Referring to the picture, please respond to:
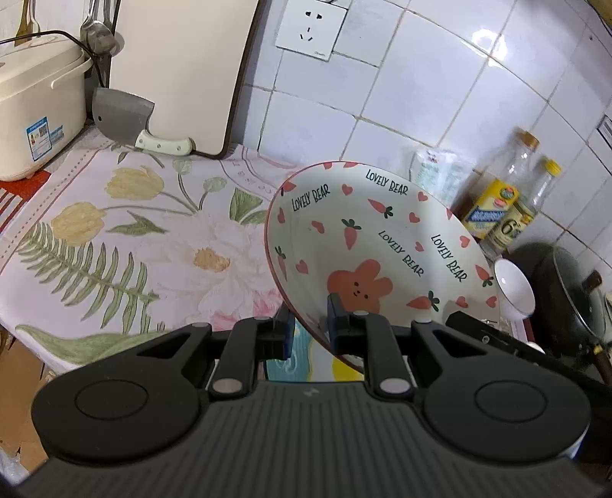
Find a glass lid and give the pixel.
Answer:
(579, 295)

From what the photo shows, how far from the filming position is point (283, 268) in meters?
0.17

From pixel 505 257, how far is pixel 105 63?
37.30 inches

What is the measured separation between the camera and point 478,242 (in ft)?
1.73

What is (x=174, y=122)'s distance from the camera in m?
0.43

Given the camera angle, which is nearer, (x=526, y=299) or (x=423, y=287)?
(x=423, y=287)

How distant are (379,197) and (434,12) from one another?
0.33 metres

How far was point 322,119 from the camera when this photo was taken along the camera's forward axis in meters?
0.47

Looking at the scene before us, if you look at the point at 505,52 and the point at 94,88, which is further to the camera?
the point at 94,88

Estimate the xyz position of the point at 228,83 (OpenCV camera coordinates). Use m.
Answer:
(-0.125, -0.241, 0.390)

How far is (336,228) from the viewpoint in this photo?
22.5cm

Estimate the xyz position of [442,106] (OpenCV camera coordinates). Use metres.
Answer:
(0.226, -0.220, 0.408)

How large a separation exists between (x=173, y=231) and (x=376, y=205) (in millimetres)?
265

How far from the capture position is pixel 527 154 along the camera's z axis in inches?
15.27

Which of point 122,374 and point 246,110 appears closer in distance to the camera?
point 122,374

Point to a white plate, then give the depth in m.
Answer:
(383, 238), 0.238 m

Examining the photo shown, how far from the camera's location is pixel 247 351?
0.08 m

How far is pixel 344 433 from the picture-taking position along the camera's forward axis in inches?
1.81

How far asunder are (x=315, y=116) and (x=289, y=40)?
14.3 cm
